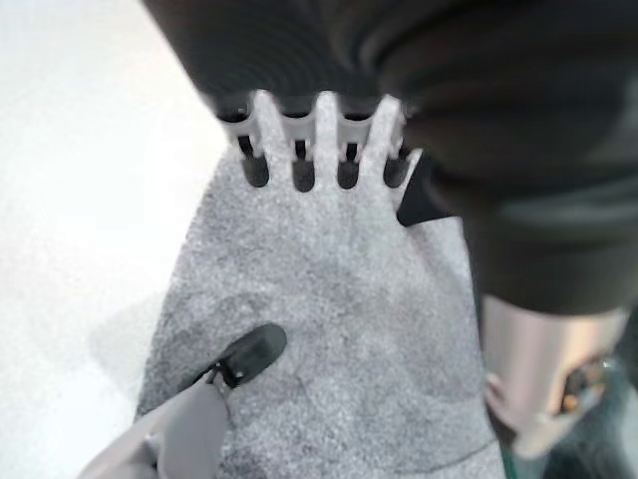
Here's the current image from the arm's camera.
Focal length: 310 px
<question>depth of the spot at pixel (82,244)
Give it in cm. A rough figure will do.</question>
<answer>approx. 60 cm</answer>
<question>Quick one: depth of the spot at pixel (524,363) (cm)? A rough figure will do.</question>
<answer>approx. 6 cm</answer>
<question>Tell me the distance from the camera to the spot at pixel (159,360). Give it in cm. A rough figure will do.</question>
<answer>approx. 56 cm</answer>
